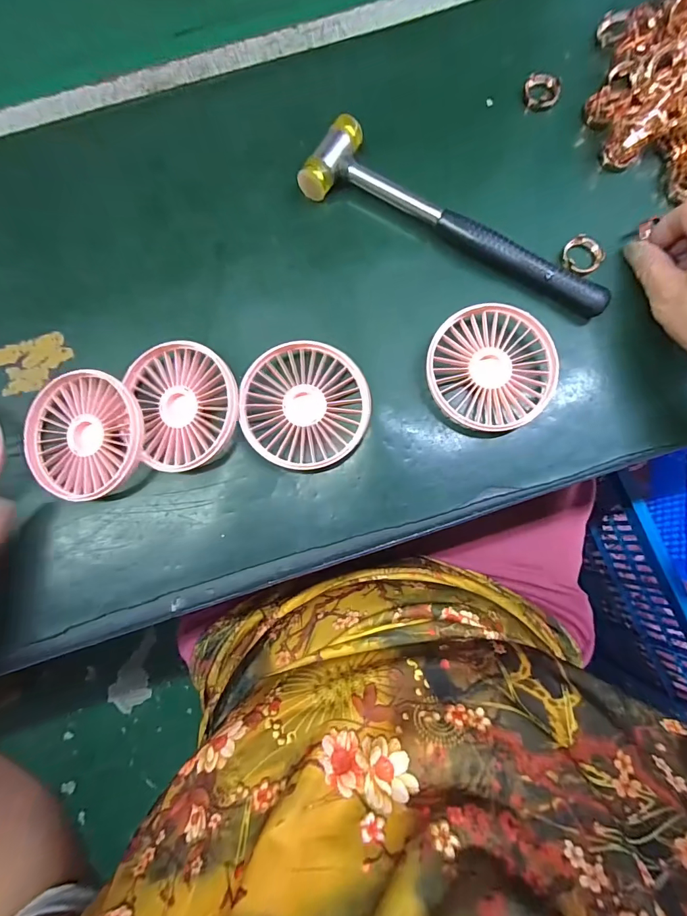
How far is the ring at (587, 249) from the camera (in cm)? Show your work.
Edge pixels: (565, 244), (599, 267)
Real size ≈ 3.1 cm
Apparent size = sqrt((599 - 565)^2 + (267 - 244)^2) = 41 px
Focal length ≈ 400 px
Distance = focal length * real size / apparent size = 400 * 3.1 / 41 = 30.2 cm
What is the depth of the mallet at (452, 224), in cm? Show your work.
Edge pixels: (325, 134), (594, 318)
Real size ≈ 24.2 cm
Apparent size = sqrt((594 - 325)^2 + (318 - 134)^2) = 326 px
Distance = focal length * real size / apparent size = 400 * 24.2 / 326 = 29.7 cm
